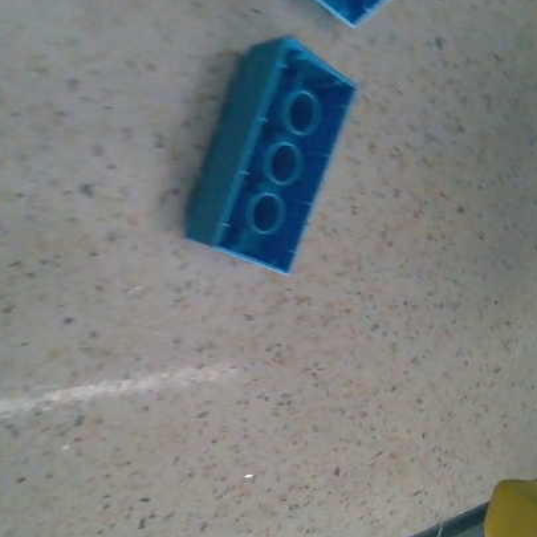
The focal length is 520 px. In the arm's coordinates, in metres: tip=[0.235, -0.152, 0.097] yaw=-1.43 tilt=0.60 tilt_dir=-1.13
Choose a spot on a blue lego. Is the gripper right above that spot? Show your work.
Blue lego: at (289, 102)
Going straight down, the gripper lands at: (81, 352)
Offset right in the picture ≈ 0.062 m
Offset up in the picture ≈ 0.075 m
Picture right, in the arm's axes = (cos(yaw), sin(yaw)) = (cos(-1.43), sin(-1.43)) = (0.140, -0.990)
Picture up, in the arm's axes = (-sin(yaw), cos(yaw)) = (0.990, 0.140)
Move = offset right × picture right + offset up × picture up = 0.062 × (0.140, -0.990) + 0.075 × (0.990, 0.140) = (0.083, -0.051) m
New position = tip + move = (0.235, -0.152) + (0.083, -0.051) = (0.318, -0.203) m
Length of the move = √(0.083² + (-0.051)²) = 0.097 m
Lined up (within 0.02 m)? 0.097 ≥ 0.02, so no
